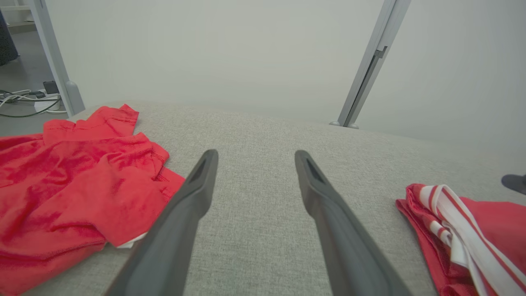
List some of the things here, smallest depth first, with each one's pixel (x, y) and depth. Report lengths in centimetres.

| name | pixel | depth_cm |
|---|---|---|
| red cloth | [69, 189] | 17.4 |
| black power adapter | [51, 87] | 101.5 |

